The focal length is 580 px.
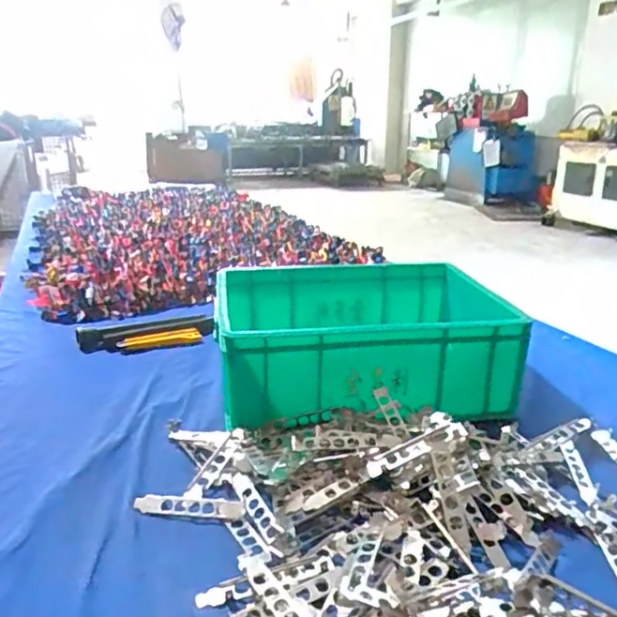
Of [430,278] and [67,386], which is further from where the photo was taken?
[430,278]

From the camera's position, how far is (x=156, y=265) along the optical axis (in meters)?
1.480

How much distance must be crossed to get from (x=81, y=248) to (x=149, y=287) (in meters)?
0.481

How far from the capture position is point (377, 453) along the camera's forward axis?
64.1 cm

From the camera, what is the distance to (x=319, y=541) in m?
0.557

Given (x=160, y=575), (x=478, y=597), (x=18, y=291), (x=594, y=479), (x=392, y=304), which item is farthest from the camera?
(x=18, y=291)

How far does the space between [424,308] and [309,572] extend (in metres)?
0.607

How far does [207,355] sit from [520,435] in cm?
54.0

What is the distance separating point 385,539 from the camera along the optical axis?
549 mm

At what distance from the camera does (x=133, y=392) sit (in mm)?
879

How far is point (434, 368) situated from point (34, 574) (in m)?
0.501

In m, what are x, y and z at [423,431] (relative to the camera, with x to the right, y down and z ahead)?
(0.130, 0.139, 0.657)

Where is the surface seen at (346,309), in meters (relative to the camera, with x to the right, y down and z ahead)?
(0.066, 0.002, 1.018)

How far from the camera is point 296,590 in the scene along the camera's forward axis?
1.638 feet

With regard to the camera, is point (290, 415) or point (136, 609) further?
point (290, 415)

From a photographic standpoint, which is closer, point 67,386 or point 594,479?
point 594,479

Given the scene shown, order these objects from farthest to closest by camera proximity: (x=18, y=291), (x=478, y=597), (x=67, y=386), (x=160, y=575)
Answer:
(x=18, y=291) > (x=67, y=386) > (x=160, y=575) > (x=478, y=597)

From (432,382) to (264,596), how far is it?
37.2 centimetres

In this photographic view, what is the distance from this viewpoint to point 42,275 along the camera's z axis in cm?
144.6

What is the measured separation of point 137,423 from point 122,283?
1.900 ft

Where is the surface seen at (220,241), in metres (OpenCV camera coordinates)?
(-0.274, -0.209, 1.815)

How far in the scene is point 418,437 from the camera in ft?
2.114

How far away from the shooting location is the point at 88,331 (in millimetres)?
1070
